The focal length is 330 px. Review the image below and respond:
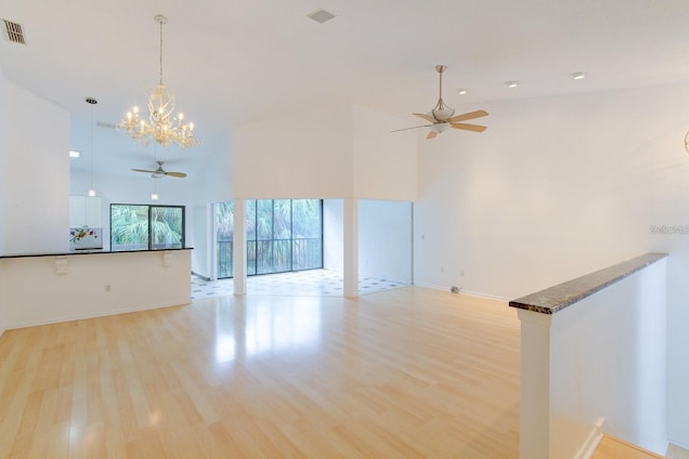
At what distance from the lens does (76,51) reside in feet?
13.0

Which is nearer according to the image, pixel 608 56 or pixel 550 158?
pixel 608 56

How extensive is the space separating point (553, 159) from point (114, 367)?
696cm

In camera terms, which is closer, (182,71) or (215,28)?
(215,28)

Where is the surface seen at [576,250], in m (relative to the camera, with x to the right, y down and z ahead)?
(3.85, 0.35, 5.40)

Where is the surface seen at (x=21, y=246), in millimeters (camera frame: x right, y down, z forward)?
(-4973, 256, 5011)

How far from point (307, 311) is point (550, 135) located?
5.23 meters

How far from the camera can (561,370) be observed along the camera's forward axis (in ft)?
5.71

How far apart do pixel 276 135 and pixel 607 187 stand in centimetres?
592

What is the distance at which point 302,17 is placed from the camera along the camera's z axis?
3317mm

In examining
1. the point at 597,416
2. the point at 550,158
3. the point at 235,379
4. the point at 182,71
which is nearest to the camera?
the point at 597,416

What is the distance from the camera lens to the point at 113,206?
28.6ft

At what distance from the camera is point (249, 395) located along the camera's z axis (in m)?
2.94

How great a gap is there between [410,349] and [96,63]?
214 inches

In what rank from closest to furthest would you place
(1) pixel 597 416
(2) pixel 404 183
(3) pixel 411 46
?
(1) pixel 597 416 → (3) pixel 411 46 → (2) pixel 404 183

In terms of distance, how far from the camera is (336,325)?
4950mm

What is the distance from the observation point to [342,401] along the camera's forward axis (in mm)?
2844

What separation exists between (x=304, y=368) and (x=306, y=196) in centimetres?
387

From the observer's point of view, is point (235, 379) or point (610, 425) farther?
point (235, 379)

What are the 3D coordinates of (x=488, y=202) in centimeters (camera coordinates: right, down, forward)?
(284, -53, 646)

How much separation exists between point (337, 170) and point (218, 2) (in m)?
3.67

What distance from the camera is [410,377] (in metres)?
3.29

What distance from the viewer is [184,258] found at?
20.4ft
